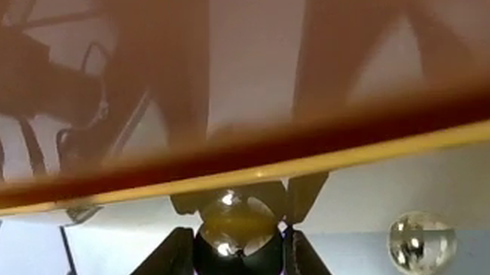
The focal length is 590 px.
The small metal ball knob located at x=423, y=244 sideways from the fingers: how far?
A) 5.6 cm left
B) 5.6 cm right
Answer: B) 5.6 cm right
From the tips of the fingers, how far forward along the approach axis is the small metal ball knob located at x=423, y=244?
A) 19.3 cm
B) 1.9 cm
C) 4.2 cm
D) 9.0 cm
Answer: B) 1.9 cm
